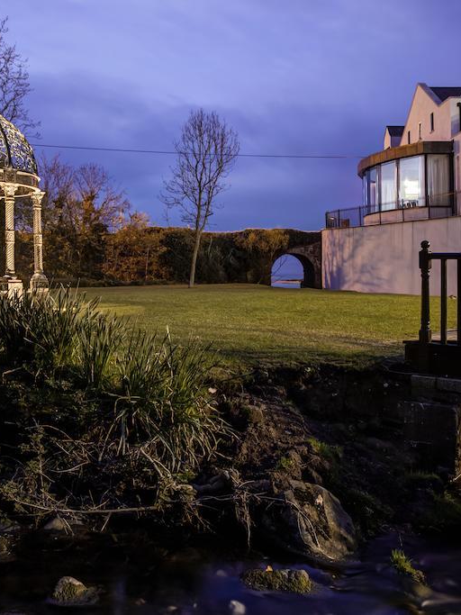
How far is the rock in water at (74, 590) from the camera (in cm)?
467.2
